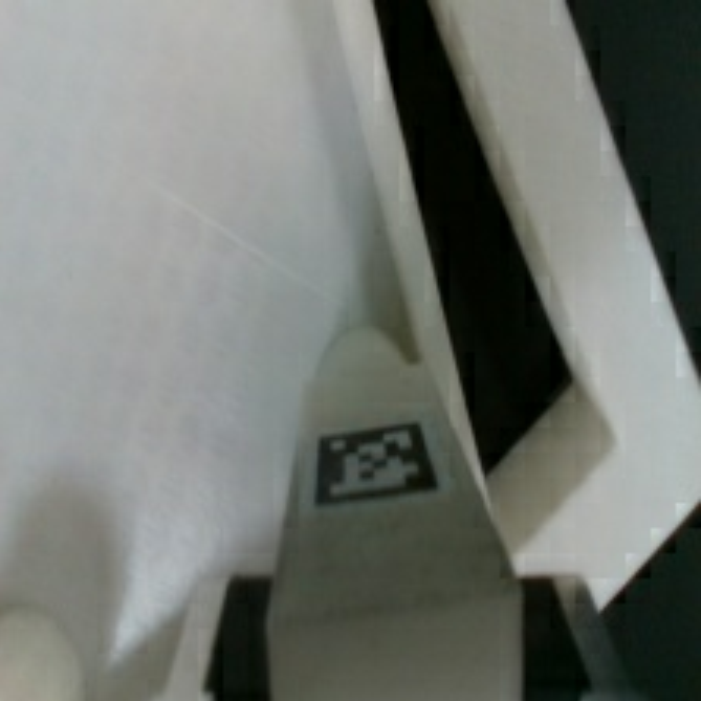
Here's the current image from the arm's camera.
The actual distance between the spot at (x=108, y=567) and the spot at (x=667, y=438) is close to 0.14 metres.
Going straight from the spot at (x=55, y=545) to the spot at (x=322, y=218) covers 0.09 metres.
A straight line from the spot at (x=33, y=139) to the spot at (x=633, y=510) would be 0.15 metres long.
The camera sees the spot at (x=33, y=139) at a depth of 0.12 metres.
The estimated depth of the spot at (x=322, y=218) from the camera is 0.12 metres.
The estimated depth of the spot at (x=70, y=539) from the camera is 0.13 metres.
